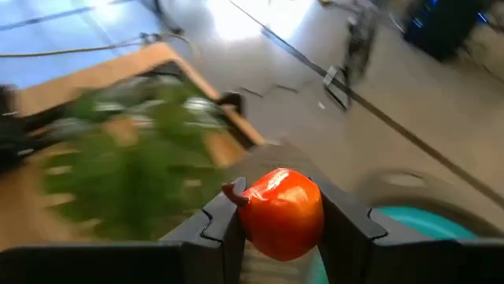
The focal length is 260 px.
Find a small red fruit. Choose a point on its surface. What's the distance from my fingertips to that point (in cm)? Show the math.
Where the fingertips would meet: at (281, 185), depth ≈ 10.9 cm
Small red fruit: at (280, 211), depth ≈ 7.8 cm
Forward = object depth - fingertip depth = 7.8 - 10.9 = -3.1 cm
Right of the fingertips ≈ -0.3 cm
Down from the fingertips ≈ 0.3 cm
Straight-line distance = √(forward² + right² + down²) = √((-3.1)² + (-0.3)² + 0.3²) = 3.1 cm
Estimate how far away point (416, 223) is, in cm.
22.1
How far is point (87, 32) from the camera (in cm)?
207.0
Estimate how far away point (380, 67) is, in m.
2.07
